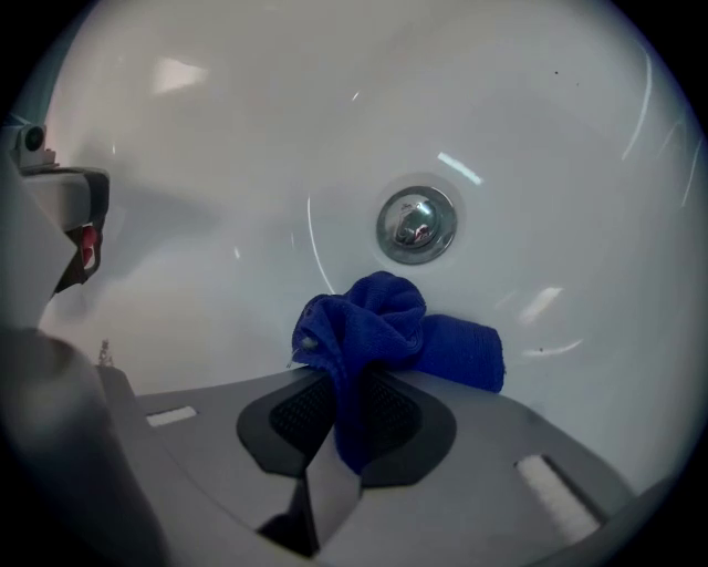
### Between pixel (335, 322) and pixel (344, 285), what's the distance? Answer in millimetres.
It's about 83 mm.

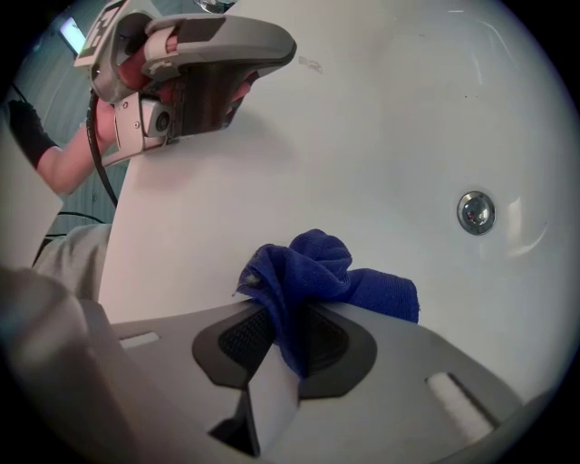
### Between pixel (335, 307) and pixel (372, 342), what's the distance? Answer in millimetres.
It's about 35 mm.

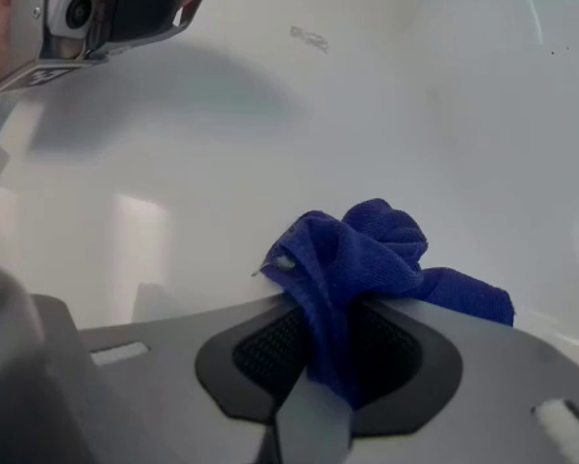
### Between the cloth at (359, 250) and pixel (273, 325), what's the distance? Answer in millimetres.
It's about 54 mm.

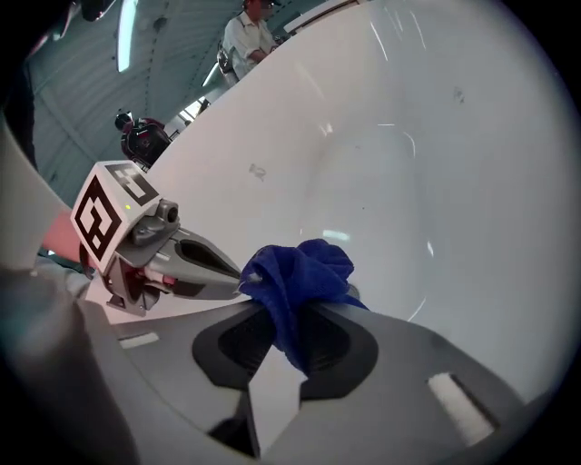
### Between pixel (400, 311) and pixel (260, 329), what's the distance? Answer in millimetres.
It's about 269 mm.

